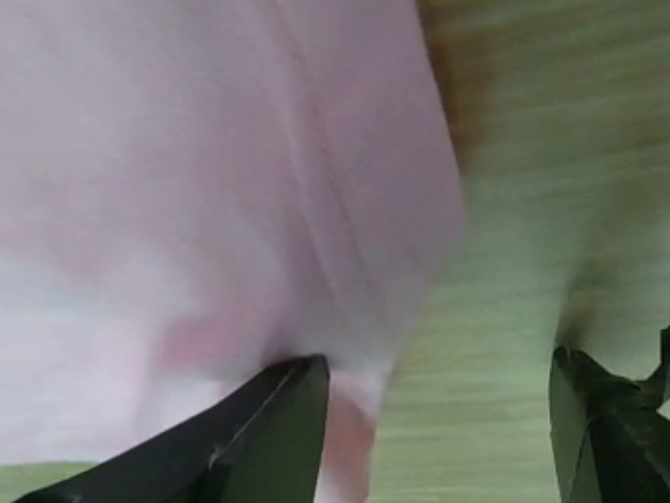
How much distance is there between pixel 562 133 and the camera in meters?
0.109

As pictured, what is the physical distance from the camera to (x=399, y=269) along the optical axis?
13.4 cm

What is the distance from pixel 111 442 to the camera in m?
0.209

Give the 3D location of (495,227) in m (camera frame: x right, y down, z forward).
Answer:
(0.027, -0.004, 0.127)

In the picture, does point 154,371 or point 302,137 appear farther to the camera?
point 154,371

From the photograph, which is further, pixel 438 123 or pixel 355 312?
pixel 355 312

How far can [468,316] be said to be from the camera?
5.74 inches

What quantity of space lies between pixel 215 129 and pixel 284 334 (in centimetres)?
4.8

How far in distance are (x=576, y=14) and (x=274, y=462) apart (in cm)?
7.3

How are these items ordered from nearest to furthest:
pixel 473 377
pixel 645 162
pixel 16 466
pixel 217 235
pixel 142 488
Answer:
pixel 142 488 → pixel 645 162 → pixel 217 235 → pixel 473 377 → pixel 16 466

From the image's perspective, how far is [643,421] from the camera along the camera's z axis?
10.0 centimetres

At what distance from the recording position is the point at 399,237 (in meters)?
0.128

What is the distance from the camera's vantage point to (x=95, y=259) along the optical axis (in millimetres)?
152

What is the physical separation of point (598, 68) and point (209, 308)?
8.7cm

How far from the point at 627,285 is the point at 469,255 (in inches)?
1.10

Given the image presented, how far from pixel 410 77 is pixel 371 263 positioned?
0.038 metres

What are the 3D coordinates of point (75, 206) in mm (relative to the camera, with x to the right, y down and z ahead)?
(-45, -8, 143)

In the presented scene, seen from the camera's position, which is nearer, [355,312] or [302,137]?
[302,137]

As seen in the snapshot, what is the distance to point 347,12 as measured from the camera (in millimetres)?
100

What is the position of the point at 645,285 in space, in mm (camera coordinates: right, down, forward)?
(53, 6, 127)

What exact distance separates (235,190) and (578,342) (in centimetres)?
6.9

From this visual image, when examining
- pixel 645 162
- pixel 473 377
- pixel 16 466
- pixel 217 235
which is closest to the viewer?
pixel 645 162

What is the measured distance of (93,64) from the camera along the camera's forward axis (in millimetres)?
118
